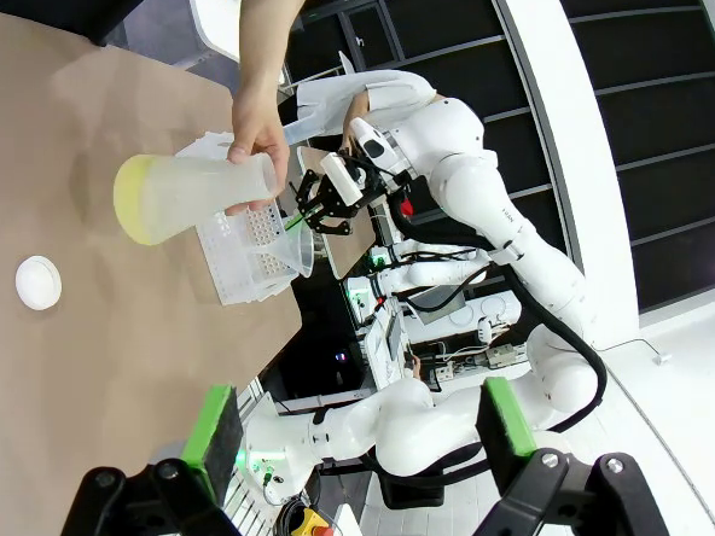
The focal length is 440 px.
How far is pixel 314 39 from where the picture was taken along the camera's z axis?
450.4 cm

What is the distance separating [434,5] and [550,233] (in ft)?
9.349

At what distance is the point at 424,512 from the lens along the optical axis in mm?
2741

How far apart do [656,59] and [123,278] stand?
5154mm

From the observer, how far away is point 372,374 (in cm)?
193.0

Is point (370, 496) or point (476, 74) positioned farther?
point (476, 74)

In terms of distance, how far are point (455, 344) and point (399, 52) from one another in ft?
10.322

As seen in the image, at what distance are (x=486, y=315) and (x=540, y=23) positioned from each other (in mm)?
3131

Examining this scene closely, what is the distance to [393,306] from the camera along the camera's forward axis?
2.598 meters

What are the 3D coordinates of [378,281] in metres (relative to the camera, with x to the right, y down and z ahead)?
(0.094, 0.062, 1.954)

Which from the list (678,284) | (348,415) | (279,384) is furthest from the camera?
(678,284)

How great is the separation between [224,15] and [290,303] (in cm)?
79.5

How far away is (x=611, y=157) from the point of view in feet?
12.775

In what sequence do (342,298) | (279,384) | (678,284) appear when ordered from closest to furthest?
1. (342,298)
2. (279,384)
3. (678,284)

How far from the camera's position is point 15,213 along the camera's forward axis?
343 millimetres

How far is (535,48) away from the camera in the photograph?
3847mm

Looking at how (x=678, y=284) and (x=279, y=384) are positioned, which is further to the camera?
(x=678, y=284)

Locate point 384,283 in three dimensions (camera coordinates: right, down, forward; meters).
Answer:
(0.121, 0.067, 1.942)

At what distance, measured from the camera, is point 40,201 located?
0.380m

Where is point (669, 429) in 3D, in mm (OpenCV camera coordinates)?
(2299, 1185, 2486)

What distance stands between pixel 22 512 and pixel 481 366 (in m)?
4.536

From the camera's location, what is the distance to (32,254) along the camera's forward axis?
1.174 feet

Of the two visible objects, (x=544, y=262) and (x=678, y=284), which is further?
(x=678, y=284)
